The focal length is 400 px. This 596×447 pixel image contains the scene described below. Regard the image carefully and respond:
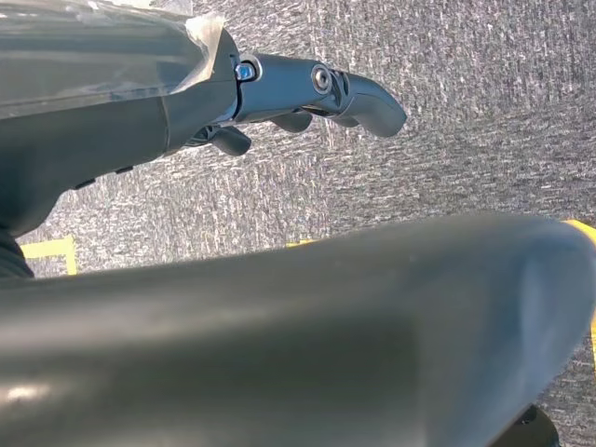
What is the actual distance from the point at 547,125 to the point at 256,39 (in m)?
0.46

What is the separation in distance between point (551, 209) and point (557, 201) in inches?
0.43

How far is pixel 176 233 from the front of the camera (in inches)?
30.60

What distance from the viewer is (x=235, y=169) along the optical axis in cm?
71.1

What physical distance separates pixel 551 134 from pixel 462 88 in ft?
0.41

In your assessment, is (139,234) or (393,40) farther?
(139,234)

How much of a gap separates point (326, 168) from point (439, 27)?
249mm

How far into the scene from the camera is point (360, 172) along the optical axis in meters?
0.60

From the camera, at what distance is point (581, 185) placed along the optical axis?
480 millimetres

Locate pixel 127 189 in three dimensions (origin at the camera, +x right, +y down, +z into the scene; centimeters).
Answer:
(-35.7, -7.1, 83.6)

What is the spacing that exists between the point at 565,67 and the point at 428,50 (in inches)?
6.62

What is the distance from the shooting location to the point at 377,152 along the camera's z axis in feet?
1.94

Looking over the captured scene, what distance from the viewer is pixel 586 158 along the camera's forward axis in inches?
18.74

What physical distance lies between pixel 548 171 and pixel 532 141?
4.4cm

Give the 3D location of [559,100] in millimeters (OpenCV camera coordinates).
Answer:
(319, -151, 486)

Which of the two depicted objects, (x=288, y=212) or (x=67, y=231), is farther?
(x=67, y=231)

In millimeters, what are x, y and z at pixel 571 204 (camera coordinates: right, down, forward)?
(333, -23, 485)

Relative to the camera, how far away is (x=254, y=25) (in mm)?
681

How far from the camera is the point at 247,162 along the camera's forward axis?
2.290 ft

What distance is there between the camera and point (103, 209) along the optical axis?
87.0 centimetres

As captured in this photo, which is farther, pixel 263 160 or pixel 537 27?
pixel 263 160
